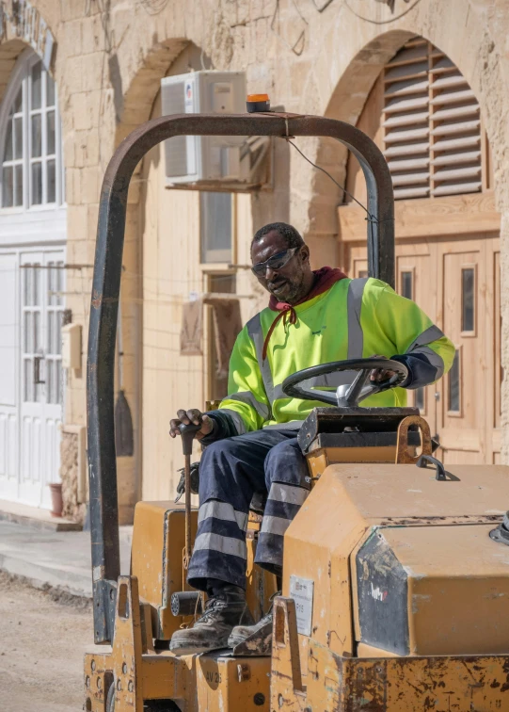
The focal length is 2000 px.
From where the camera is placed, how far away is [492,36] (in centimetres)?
1123

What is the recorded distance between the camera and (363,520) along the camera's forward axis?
17.2ft

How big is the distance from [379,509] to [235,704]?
97cm

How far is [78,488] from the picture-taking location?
17.4 metres

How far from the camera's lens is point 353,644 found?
5.07m

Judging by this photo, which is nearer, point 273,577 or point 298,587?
point 298,587

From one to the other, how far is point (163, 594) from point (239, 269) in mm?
7631

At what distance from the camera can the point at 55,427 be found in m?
18.6

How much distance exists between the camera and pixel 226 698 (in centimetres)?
596

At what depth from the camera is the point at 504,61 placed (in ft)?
36.3

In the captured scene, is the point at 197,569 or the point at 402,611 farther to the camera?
the point at 197,569

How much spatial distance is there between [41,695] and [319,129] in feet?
10.8

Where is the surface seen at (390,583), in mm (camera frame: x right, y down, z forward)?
(333, 554, 4884)

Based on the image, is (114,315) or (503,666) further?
(114,315)

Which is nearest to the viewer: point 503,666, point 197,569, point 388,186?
point 503,666

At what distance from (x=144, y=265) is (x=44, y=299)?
2.41 meters

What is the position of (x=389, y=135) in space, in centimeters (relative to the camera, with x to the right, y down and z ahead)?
(88, -144, 1304)

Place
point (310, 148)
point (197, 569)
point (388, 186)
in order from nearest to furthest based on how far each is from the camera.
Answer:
point (197, 569) → point (388, 186) → point (310, 148)

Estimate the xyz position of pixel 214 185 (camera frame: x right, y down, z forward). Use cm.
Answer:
(-28, -120, 1408)

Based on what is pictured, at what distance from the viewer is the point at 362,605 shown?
503 cm

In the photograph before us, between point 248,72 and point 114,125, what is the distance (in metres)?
2.40

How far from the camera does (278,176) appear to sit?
46.3ft

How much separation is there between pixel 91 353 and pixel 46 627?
5097 millimetres
